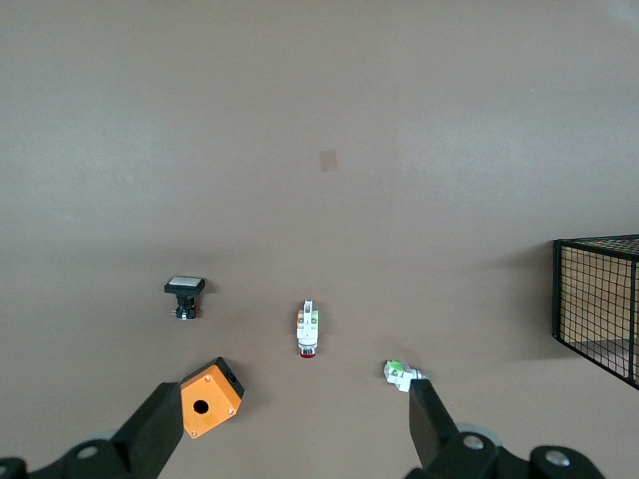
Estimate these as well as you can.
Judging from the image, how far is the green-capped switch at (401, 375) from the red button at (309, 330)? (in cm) 15.2
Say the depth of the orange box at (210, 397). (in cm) 53.5
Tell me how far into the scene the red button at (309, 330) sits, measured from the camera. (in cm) 55.6
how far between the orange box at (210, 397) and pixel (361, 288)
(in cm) 26.5
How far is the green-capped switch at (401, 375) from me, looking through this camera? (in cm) 56.5
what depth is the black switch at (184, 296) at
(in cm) 55.8
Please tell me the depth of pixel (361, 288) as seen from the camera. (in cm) 58.4
